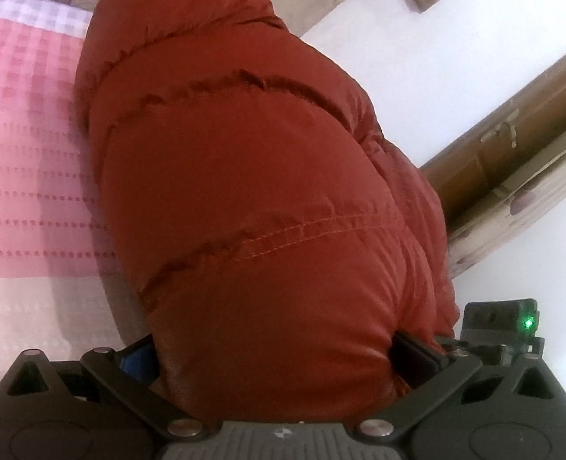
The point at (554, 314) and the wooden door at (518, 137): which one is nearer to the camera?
wooden door at (518, 137)
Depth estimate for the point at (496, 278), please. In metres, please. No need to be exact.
1.35
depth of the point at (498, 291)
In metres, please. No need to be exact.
1.33
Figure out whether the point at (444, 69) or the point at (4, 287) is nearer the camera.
point at (4, 287)
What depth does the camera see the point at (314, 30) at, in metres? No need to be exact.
0.43
